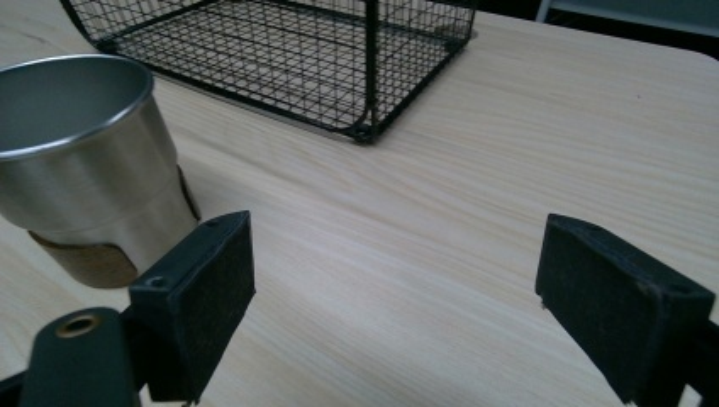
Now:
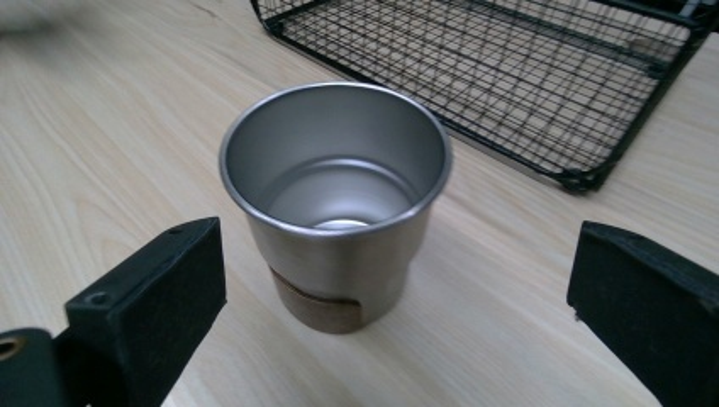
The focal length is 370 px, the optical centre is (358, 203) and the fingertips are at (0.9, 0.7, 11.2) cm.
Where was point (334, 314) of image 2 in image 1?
[96, 262]
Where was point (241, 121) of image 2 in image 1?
out of view
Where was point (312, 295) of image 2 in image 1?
[66, 245]
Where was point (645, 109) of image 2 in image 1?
[430, 73]
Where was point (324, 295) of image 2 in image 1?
[74, 241]
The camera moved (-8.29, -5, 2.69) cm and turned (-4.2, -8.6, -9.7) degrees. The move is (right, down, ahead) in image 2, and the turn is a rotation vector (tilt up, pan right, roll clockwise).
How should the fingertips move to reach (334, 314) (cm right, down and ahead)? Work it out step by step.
Match in image 1: (96, 262)
Lens distortion: small
With the camera's turn undone = (96, 262) rotated by (4.2, 8.6, 9.7) degrees = (169, 194)
Parallax in x = 169 - 334 = -165 px
Pixels from centre = 169 - 358 = -189 px
Depth = (focal length * move right - pixels from centre * move ahead) / parallax = (370 * (-8.29) - (-189) * 2.69) / (-165) = (-3067.3 - (-508.41)) / (-165) = -2558.89 / (-165) = 15.5 cm
Right of the camera = (x - centre x) * depth / focal length = (334 - 358) * 15.5 / 370 = -1.0 cm
Down from the camera = (y - centre y) * depth / focal length = (314 - 203) * 15.5 / 370 = 4.7 cm
From the fingertips = (right, down, depth) - fingertips = (-1.0, 4.7, 15.5) - (0.9, 0.7, 11.2) = (-1.9, 4.0, 4.3) cm
Between the fingers? no
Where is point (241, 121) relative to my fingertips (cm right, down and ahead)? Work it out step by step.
Match in image 1: out of view, so can't triangulate
Depth by eye ~ 13.7 cm
Right of the camera = (x - centre x) * depth / focal length = (241 - 358) * 13.7 / 370 = -4.3 cm
Down from the camera = (y - centre y) * depth / focal length = (121 - 203) * 13.7 / 370 = -3.0 cm
From the fingertips = (right, down, depth) - fingertips = (-4.3, -3.0, 13.7) - (0.9, 0.7, 11.2) = (-5.2, -3.7, 2.5) cm
Between the fingers? no
